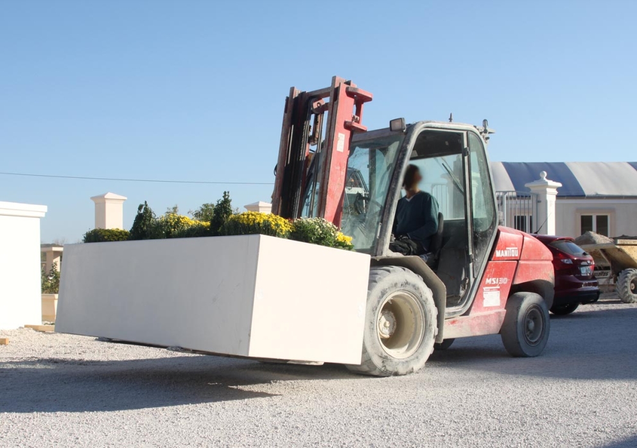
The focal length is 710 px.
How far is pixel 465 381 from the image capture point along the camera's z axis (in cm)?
664

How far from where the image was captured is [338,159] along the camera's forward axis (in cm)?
684

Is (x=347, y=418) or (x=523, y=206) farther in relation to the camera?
(x=523, y=206)

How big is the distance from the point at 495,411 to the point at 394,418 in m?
0.80

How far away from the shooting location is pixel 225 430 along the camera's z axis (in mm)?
4590

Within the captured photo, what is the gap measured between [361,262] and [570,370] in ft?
9.77

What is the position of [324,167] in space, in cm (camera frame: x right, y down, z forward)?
(6, -55, 679)

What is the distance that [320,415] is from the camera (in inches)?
199

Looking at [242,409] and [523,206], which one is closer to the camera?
[242,409]

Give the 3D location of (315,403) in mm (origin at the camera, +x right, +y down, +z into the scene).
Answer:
(-23, 1406, 5527)

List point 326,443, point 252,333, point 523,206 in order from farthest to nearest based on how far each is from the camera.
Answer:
point 523,206
point 252,333
point 326,443

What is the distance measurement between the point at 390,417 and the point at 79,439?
206 cm

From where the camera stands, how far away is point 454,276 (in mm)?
8133

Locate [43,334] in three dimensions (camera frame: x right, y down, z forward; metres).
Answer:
(-4.29, 1.73, 11.00)

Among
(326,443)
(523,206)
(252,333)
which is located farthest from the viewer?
(523,206)

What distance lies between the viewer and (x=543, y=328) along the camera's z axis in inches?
348

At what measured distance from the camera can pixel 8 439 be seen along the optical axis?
439cm

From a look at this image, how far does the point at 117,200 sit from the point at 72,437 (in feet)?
37.2

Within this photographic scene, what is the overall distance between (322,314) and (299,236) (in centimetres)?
67

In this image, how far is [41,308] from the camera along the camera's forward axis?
1238cm

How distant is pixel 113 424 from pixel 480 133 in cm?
531

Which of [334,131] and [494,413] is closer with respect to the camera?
[494,413]

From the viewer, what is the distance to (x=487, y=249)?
8.13 meters
